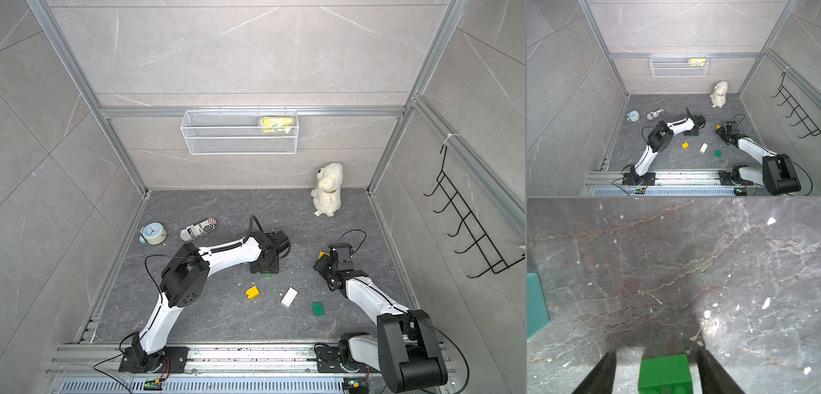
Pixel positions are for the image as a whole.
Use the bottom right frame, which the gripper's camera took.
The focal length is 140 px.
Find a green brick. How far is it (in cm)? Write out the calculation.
Location: (665, 375)
Edge pixels: (637, 389), (692, 382)
Span in pixels = √((692 - 637)² + (389 - 382)²) = 55 px
True span ≈ 3.0 cm
Depth = focal length × true span / span in pixels = 140 × 3.0 / 55 = 7.6 cm
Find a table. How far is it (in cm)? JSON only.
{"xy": [652, 259], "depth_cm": 7.9}
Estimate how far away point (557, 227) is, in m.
0.07
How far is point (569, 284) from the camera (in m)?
0.08
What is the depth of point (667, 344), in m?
0.09
